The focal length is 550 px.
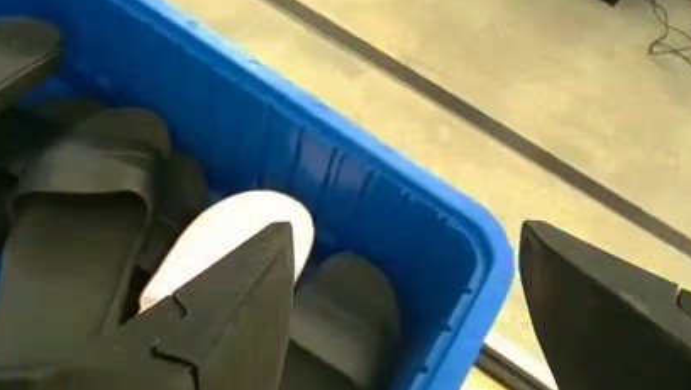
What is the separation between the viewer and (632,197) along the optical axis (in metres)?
1.841

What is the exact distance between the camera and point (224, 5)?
1976mm

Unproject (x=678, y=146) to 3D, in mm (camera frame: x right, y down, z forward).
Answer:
(1252, -181, 2007)

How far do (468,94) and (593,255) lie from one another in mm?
1947

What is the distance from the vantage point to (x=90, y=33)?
511mm

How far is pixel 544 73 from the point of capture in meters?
2.079

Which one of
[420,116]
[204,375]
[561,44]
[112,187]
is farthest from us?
[561,44]

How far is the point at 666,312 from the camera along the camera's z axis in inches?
2.71

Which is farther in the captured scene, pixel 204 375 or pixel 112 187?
pixel 112 187

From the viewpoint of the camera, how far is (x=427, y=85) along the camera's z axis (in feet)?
6.364

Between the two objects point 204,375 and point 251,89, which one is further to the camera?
point 251,89

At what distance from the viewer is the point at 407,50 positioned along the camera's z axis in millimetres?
2018

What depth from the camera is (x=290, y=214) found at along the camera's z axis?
0.468 meters

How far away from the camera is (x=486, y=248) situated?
1.279 feet

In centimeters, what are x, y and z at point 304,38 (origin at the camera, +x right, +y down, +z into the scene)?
(-14.8, -56.5, 195.7)

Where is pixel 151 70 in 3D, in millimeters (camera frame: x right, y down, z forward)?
(-174, -113, 496)

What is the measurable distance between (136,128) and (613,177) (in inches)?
69.77

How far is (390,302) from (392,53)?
1650 millimetres

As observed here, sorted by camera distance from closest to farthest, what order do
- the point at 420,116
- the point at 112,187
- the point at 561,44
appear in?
the point at 112,187 → the point at 420,116 → the point at 561,44

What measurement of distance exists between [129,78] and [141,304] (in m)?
0.222

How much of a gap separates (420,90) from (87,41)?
150.9 centimetres

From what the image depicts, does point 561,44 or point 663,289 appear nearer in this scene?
point 663,289

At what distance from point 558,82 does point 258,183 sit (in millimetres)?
1839
